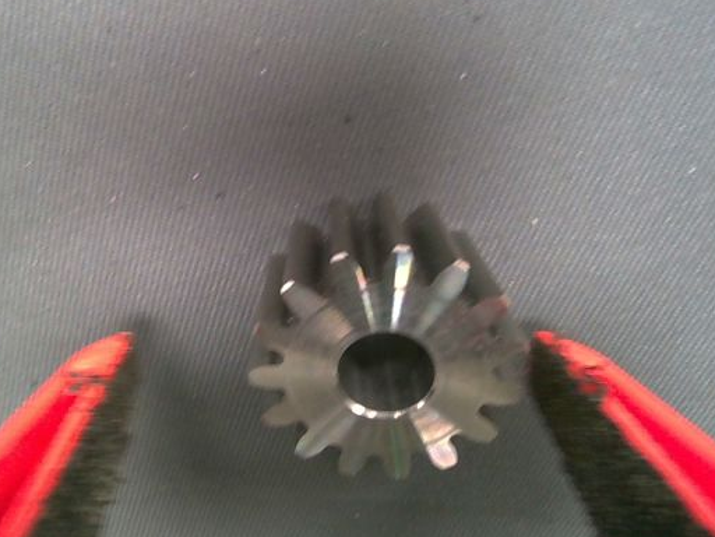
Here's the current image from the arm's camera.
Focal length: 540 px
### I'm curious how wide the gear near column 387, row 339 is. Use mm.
Somewhere near 39 millimetres.

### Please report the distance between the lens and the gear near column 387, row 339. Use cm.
8.0 centimetres or so.

